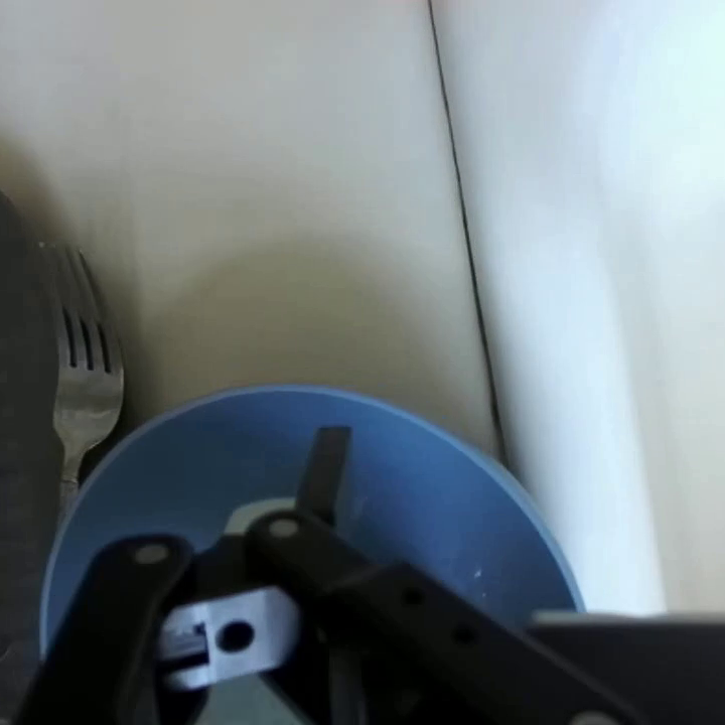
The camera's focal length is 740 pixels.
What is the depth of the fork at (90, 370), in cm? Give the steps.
True span ≈ 2.4 cm
Opposite edges: (60, 371), (123, 369)
Apparent span = √((123 − 60)² + (371 − 369)²) = 63 px
Depth = focal length × true span ÷ apparent span = 740 × 2.4 ÷ 63 = 28.2 cm
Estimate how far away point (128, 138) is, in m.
0.277
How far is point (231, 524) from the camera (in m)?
0.268
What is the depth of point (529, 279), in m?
0.241
